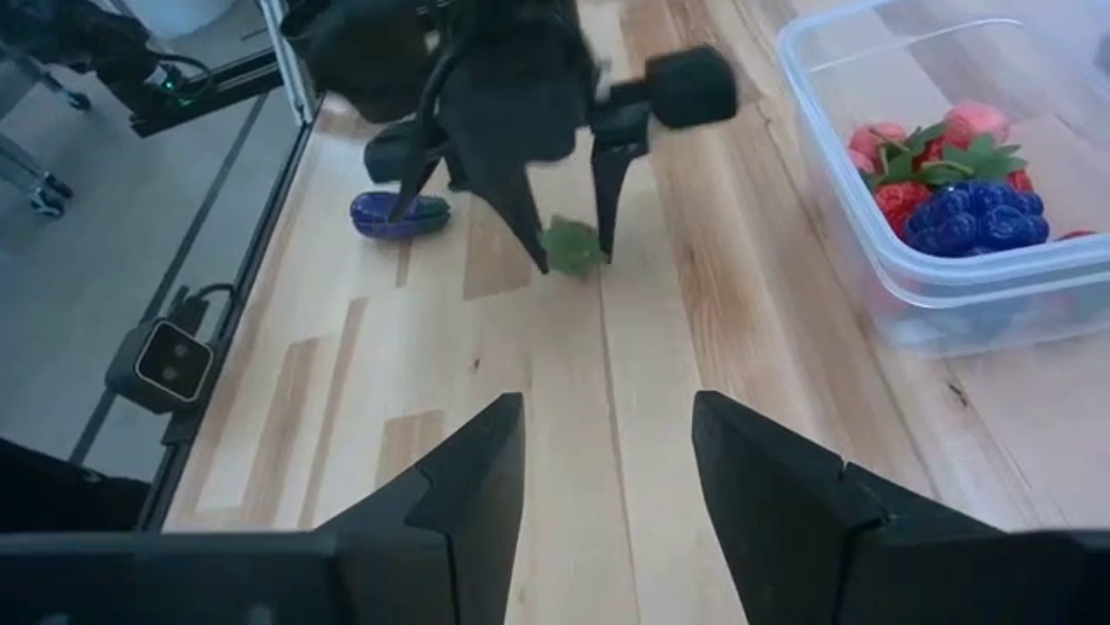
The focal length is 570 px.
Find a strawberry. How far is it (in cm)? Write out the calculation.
Pixel: (973, 118)
Edges: (948, 127), (1006, 119)
Apparent span = √((1006 − 948)² + (127 − 119)²) = 59 px
Real span ≈ 2.9 cm
Distance from the camera = focal length × real span / apparent span = 570 × 2.9 / 59 = 28.0 cm
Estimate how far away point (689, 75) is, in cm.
25.1
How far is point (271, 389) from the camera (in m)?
0.364
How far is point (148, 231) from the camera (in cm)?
235.8
